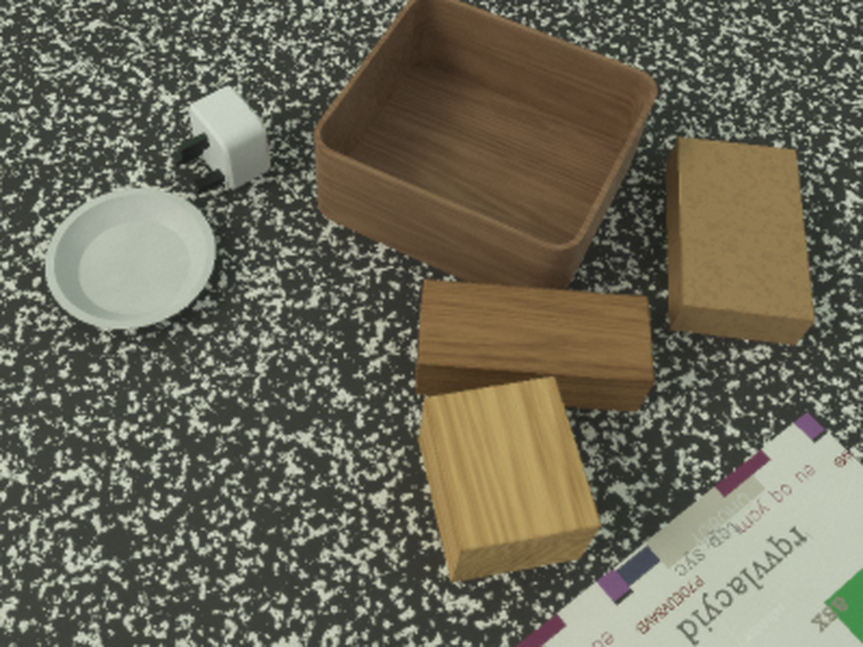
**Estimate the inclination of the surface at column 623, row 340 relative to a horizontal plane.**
0°

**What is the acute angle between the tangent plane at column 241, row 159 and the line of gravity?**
1°

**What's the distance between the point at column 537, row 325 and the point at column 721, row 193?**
129 mm

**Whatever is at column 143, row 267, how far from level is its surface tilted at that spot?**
0°

